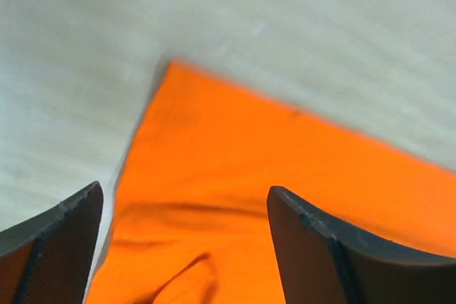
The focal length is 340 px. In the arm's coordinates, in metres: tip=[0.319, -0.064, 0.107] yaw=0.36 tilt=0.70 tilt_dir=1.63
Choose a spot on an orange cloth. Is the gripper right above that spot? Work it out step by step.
Orange cloth: at (186, 285)
Where the gripper would land: (155, 147)
Offset right in the picture ~ 0.022 m
Offset up in the picture ~ -0.115 m
Picture right, in the arm's axes = (cos(yaw), sin(yaw)) = (cos(0.36), sin(0.36)) = (0.936, 0.352)
Picture up, in the arm's axes = (-sin(yaw), cos(yaw)) = (-0.352, 0.936)
Move = offset right * picture right + offset up * picture up = 0.022 * (0.936, 0.352) + (-0.115) * (-0.352, 0.936) = (0.061, -0.100) m
Target = tip + move = (0.319, -0.064) + (0.061, -0.100) = (0.380, -0.164) m
Length of the move = sqrt(0.061**2 + (-0.100)**2) = 0.117 m
Lined up (within 0.02 m)? 0.117 >= 0.02, so no
